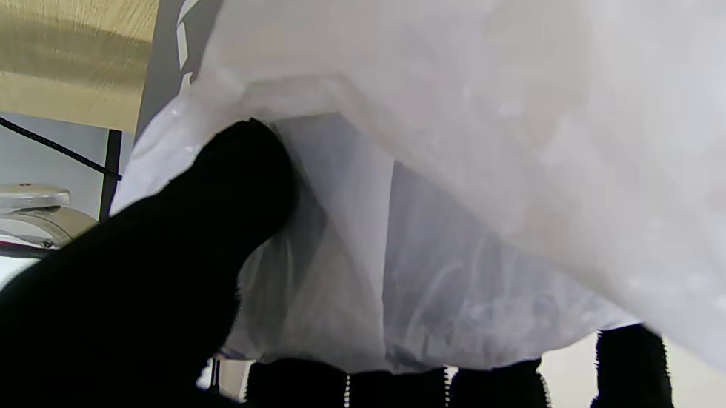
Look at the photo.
From the lens, the point at (297,313) is about 3.6 in away.
From the lens, the point at (486,178) is about 3.7 in away.
Seen from the camera, the point at (390,246) lies at a depth of 3.6 in.
The point at (344,265) and the point at (413,354) are 1.0 in apart.
Looking through the camera, the point at (333,332) is about 3.5 in away.
The z-distance from the camera to the point at (344,265) is 3.5 in.
Relative to the camera, the point at (413,354) sits at a depth of 3.6 in.
From the lens, the point at (405,340) is about 3.6 in away.
